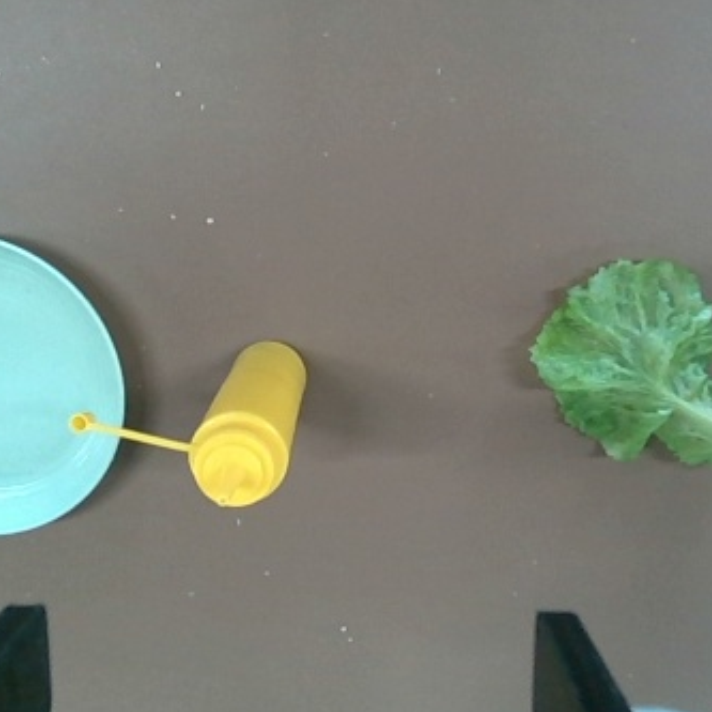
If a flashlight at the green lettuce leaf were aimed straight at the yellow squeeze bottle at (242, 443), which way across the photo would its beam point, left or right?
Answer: left
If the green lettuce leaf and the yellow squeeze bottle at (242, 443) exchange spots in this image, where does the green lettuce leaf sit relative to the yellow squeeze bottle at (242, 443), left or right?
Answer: left
